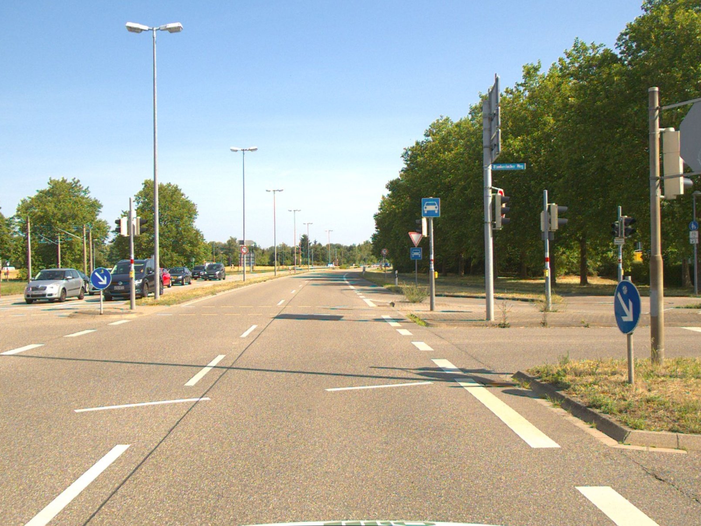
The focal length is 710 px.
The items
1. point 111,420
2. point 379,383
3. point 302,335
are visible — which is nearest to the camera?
point 111,420

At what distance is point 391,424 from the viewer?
22.3 ft

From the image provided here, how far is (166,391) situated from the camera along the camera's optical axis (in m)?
8.59

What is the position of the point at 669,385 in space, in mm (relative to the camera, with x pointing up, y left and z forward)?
(-1267, -3470, 7744)

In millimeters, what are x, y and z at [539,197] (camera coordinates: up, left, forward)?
(4119, -12396, 46538)

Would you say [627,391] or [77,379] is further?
[77,379]

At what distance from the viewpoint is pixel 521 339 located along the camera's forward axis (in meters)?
14.4

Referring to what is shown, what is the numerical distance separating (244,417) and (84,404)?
1925 mm

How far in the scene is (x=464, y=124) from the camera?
2555 inches

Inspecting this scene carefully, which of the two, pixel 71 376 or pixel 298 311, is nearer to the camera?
pixel 71 376

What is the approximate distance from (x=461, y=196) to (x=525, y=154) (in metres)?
7.13

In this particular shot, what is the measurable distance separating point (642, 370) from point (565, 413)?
1.89 m

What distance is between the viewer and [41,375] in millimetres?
9685

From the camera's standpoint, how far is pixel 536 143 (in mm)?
47979

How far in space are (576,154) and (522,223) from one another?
1435 cm

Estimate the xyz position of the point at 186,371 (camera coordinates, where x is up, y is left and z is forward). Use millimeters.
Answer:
(-1471, 2339, 10084)

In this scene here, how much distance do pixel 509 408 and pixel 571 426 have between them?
0.91m

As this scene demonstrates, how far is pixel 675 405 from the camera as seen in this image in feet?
22.8

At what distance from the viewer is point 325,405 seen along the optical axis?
771 centimetres

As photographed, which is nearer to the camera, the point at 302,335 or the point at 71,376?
the point at 71,376

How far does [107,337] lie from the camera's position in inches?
578

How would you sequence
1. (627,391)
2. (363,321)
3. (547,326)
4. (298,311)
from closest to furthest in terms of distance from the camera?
1. (627,391)
2. (547,326)
3. (363,321)
4. (298,311)

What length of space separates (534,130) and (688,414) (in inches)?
1738
